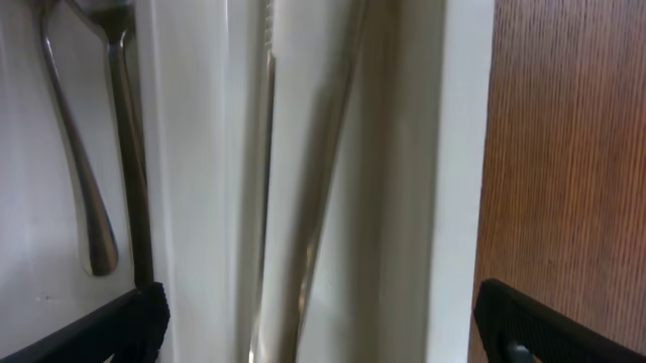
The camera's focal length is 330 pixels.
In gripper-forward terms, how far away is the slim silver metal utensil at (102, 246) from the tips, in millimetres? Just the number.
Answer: 63
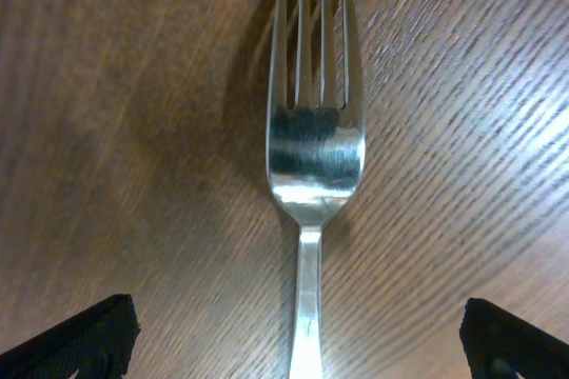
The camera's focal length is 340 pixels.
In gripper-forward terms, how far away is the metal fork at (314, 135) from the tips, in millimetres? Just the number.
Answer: 17
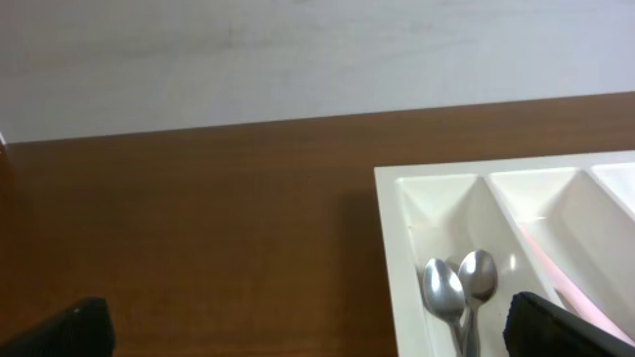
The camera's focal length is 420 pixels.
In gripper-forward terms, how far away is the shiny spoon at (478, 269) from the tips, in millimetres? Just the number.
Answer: 165
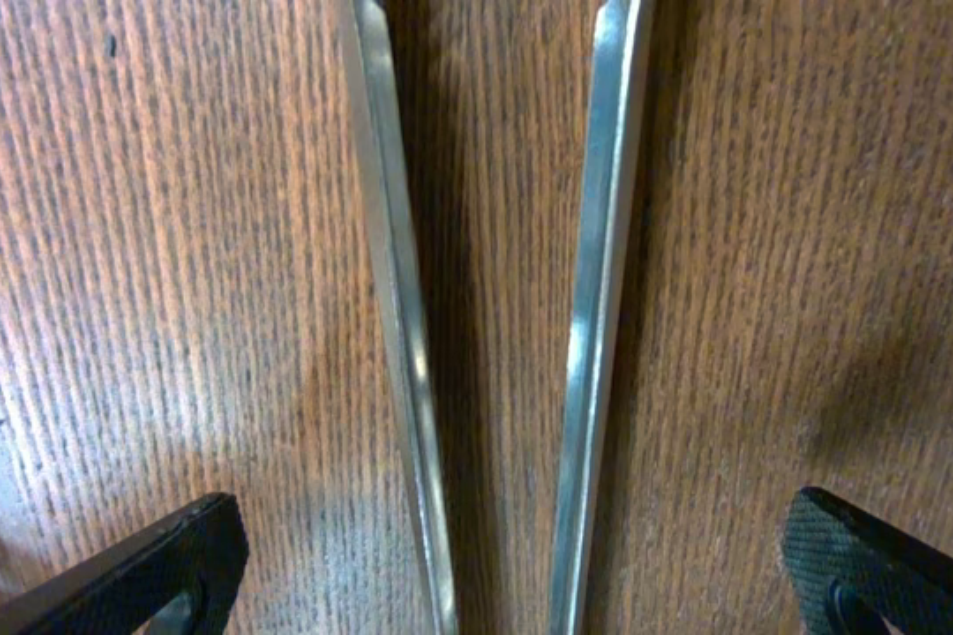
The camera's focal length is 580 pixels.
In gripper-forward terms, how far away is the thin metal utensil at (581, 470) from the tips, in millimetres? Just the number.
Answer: 10
